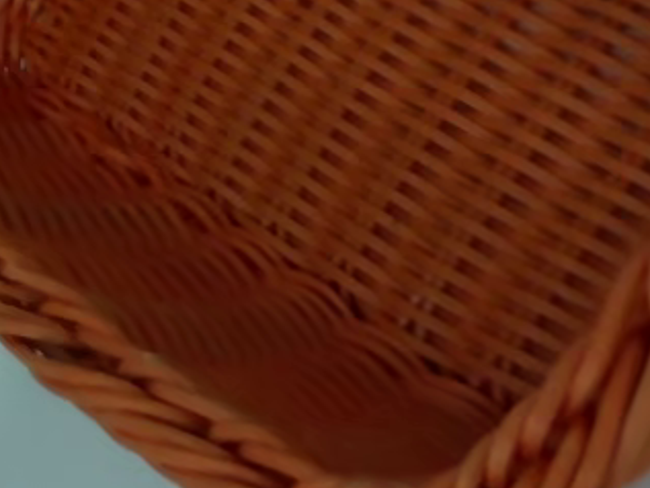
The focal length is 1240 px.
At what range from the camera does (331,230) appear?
0.286 m

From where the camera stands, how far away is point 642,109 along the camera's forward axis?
26.3 cm

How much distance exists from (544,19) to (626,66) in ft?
0.080

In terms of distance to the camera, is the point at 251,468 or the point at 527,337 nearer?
the point at 251,468

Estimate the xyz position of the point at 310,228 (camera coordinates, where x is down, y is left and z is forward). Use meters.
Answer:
(-0.004, 0.003, 0.290)

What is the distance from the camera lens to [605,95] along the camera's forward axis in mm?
268

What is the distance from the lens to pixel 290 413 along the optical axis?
8.02 inches

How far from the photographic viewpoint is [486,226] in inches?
10.61

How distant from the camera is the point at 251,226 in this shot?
29.4 cm

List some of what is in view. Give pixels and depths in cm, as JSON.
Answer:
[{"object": "basket", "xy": [392, 105], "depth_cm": 29.2}]

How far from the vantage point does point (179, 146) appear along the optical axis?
0.317 metres

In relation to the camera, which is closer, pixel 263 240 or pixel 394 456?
pixel 394 456

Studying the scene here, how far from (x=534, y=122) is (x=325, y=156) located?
5.2 cm

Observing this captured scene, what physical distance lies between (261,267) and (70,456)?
7.3 cm

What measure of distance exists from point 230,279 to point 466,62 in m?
0.075

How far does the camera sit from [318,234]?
11.27 inches

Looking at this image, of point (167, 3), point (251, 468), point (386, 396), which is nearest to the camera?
point (251, 468)

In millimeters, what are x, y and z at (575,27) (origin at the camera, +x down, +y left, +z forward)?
(-48, -55, 280)
